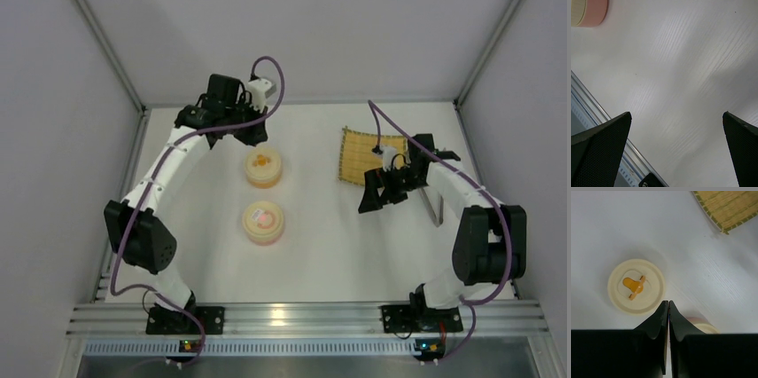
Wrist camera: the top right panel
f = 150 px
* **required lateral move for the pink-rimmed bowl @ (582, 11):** left
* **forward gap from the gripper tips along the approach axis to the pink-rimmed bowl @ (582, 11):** 0.184 m
